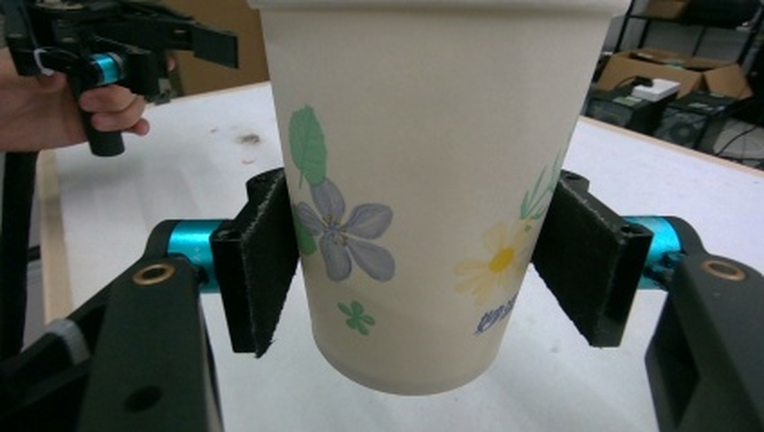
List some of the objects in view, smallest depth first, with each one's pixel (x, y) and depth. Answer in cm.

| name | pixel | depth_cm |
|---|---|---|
| cardboard box | [197, 76] | 162.9 |
| cardboard box | [723, 78] | 210.1 |

